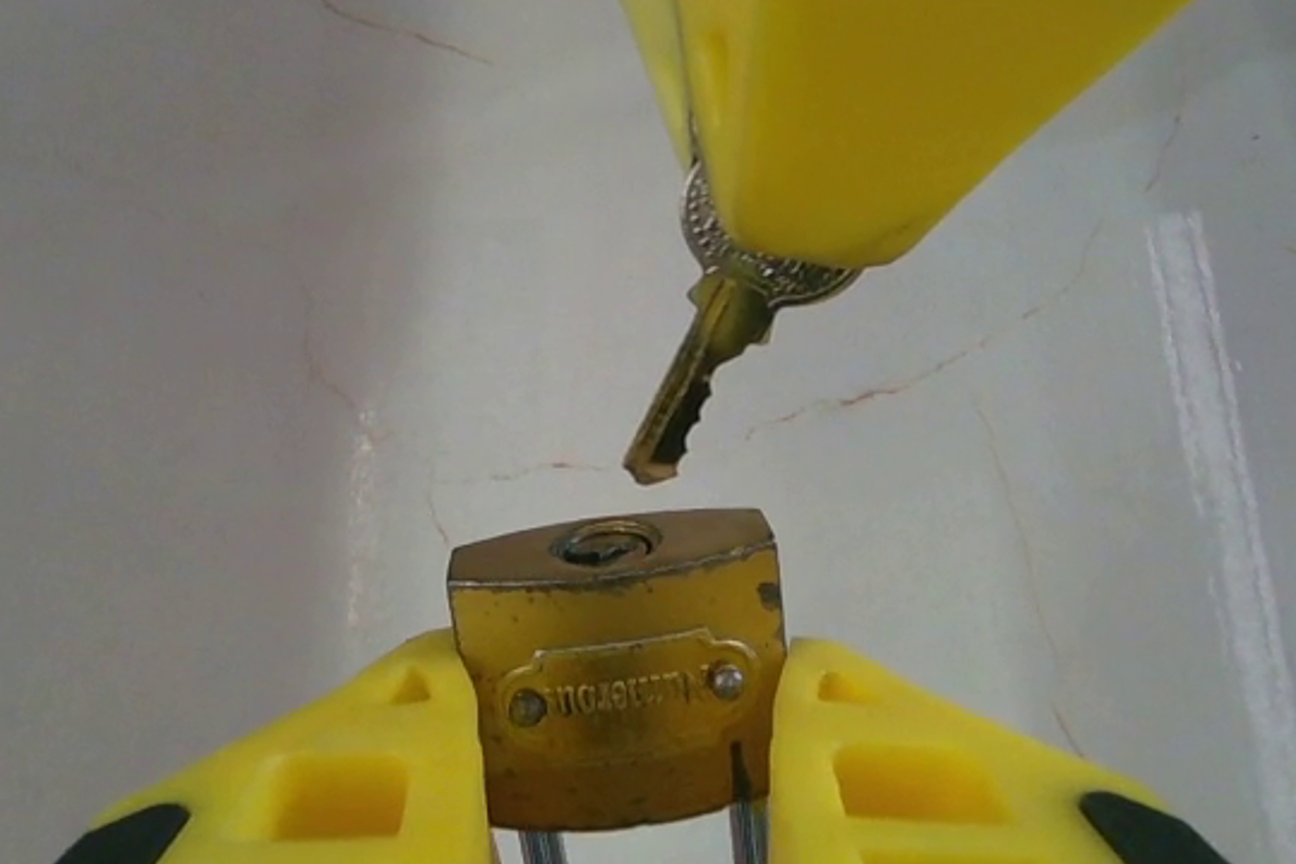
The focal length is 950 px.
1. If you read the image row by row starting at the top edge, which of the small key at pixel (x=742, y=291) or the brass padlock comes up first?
the small key
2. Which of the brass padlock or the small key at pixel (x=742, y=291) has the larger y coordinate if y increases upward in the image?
the small key
